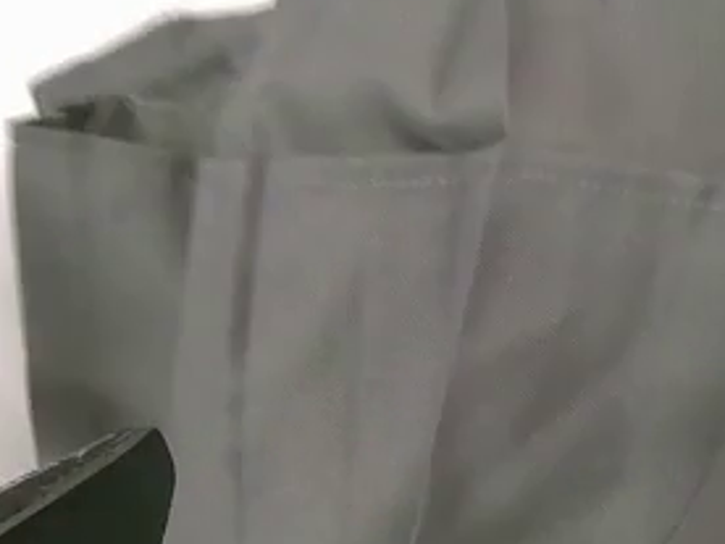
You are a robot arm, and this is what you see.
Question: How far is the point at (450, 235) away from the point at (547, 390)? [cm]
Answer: 5.3 centimetres

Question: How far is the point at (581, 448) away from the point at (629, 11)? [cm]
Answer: 13.3 centimetres

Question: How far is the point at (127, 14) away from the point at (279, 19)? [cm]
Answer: 8.5 centimetres

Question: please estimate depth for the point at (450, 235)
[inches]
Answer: 11.9 inches

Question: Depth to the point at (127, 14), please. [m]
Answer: 0.444 metres

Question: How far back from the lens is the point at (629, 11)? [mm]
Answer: 312 millimetres

